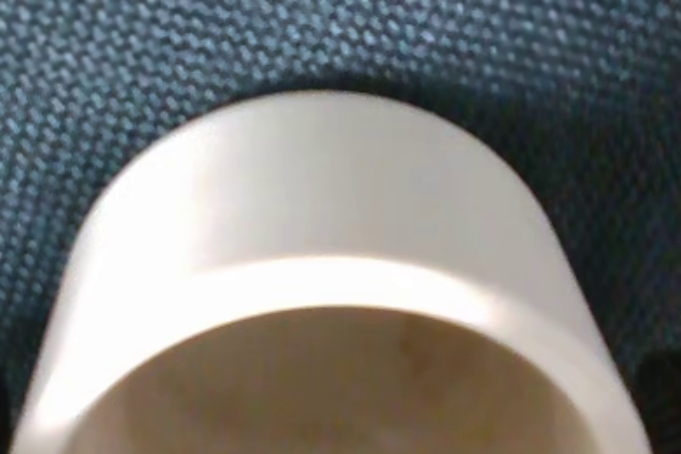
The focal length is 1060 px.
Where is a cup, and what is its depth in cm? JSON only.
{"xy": [325, 369], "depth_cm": 12.3}
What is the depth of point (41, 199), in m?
0.117
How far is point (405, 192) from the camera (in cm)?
8.9
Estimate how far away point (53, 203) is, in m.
0.117
